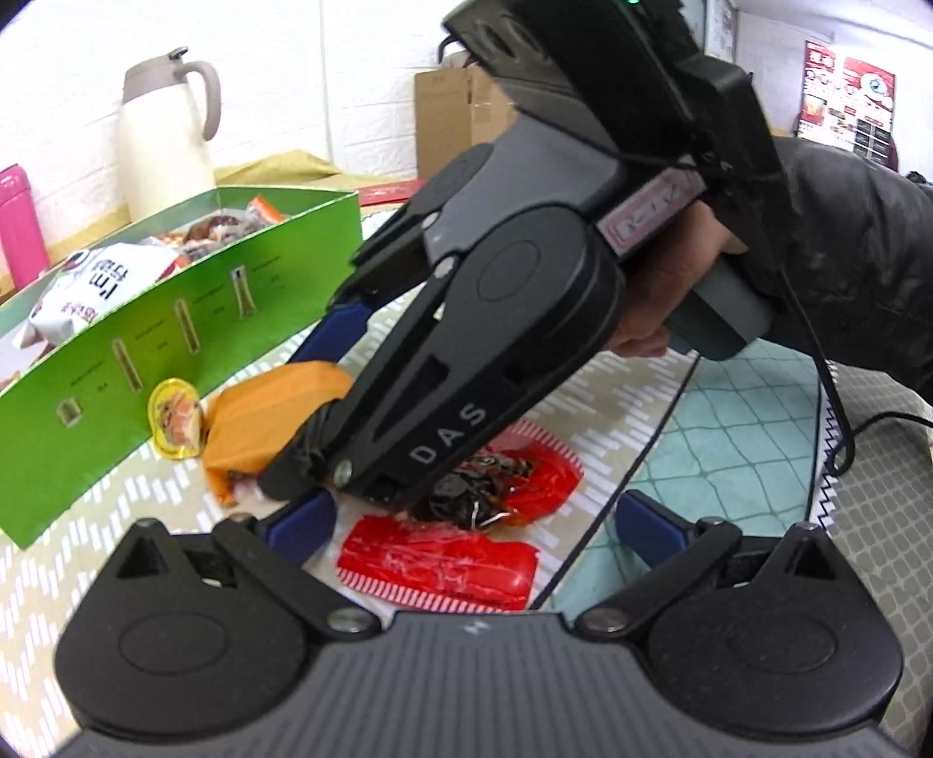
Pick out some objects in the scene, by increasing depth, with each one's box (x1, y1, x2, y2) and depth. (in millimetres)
1. red snack packet: [337, 515, 538, 613]; 123 mm
2. red snack packet: [481, 419, 584, 526]; 156 mm
3. yellow candy packet: [148, 378, 203, 460]; 158 mm
4. cardboard box: [415, 66, 517, 180]; 707 mm

